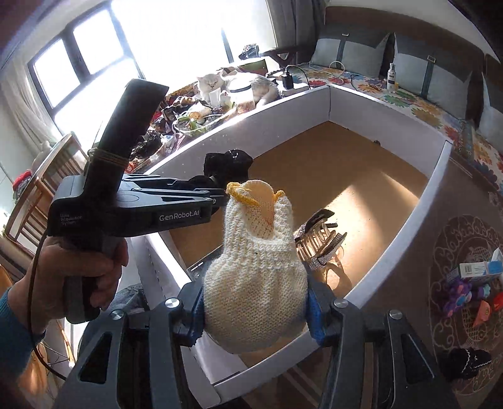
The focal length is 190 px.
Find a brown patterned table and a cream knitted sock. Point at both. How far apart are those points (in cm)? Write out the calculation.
Brown patterned table: pixel (409, 283), depth: about 18.5 cm
Cream knitted sock: pixel (255, 264), depth: about 9.2 cm
Difference in the image plane: about 21.6 cm
Depth difference = 18.5 - 9.2 = 9.3 cm
Straight-line distance = sqrt(difference in the image plane^2 + depth difference^2) = sqrt(21.6^2 + 9.3^2) = 23.5 cm
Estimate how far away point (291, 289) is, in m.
0.089
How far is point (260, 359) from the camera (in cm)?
17.7
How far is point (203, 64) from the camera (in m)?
2.166
